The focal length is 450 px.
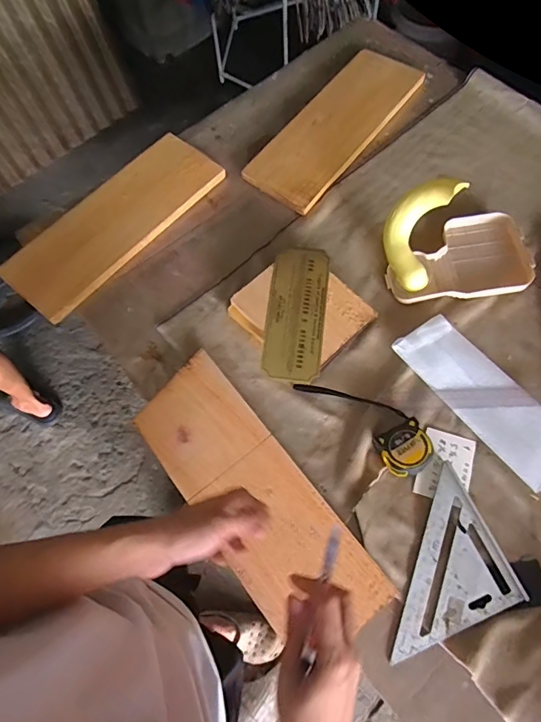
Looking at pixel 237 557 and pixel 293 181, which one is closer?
pixel 237 557

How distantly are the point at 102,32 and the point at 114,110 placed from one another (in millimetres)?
283

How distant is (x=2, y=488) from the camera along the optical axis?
54.33 inches

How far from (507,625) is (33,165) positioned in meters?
2.169

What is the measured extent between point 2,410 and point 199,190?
1.121 meters

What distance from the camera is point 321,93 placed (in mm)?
906

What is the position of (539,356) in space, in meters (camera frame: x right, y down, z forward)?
(0.404, -0.007, 0.680)

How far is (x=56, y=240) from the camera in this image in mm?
782

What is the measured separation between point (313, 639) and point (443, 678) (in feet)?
0.920

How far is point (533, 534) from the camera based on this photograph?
1.916ft

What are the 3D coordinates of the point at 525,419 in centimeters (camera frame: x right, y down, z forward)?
(35.8, 8.2, 63.4)

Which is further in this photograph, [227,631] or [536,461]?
[227,631]

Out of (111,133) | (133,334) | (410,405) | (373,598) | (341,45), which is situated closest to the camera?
(373,598)

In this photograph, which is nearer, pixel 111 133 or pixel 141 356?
pixel 141 356

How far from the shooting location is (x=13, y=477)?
140.5 cm

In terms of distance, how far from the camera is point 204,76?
2020mm

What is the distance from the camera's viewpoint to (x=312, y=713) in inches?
13.94

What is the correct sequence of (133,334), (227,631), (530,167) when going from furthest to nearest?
(227,631) → (530,167) → (133,334)

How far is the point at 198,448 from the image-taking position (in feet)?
2.112

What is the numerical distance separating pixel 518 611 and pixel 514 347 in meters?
0.362

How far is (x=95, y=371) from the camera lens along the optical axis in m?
1.539

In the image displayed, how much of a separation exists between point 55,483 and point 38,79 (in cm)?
149.7

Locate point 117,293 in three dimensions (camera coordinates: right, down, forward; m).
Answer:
(-0.259, -0.115, 0.766)
